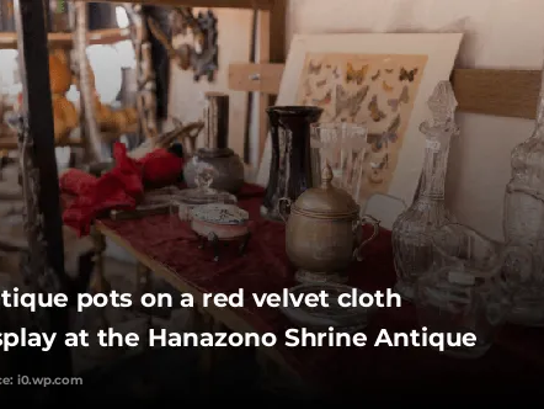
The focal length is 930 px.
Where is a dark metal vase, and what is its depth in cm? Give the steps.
Pixel: (288, 155)
Opposite edges: (277, 219), (298, 106)
Span in pixels = sqrt((298 - 277)^2 + (219 - 106)^2) = 115 px
True span: about 18.6 cm
Distance = focal length * true span / span in pixels = 930 * 18.6 / 115 = 150.4 cm
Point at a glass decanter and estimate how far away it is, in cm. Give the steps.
Pixel: (427, 195)
Opposite edges: (405, 298), (449, 84)
Span in pixels = sqrt((449 - 405)^2 + (298 - 84)^2) = 218 px
True span: about 29.3 cm
Distance = focal length * true span / span in pixels = 930 * 29.3 / 218 = 125.0 cm
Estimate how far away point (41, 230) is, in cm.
134.6
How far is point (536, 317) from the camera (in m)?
1.156
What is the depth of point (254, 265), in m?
1.352
